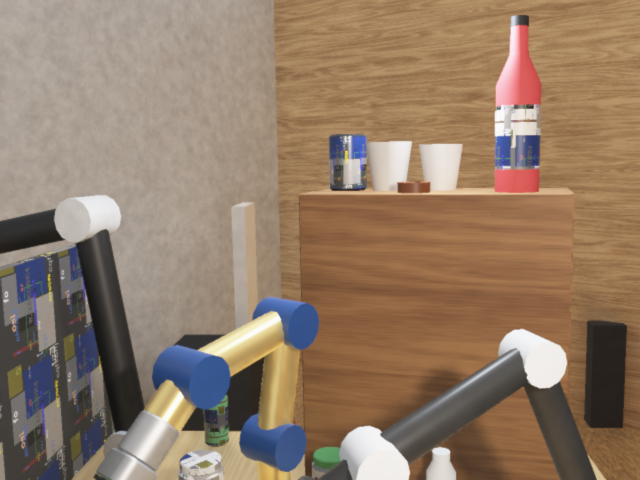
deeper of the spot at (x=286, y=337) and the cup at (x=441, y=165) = cup at (x=441, y=165)
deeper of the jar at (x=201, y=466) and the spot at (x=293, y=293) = spot at (x=293, y=293)
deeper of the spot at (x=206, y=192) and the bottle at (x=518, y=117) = spot at (x=206, y=192)
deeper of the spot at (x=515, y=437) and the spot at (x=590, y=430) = spot at (x=590, y=430)
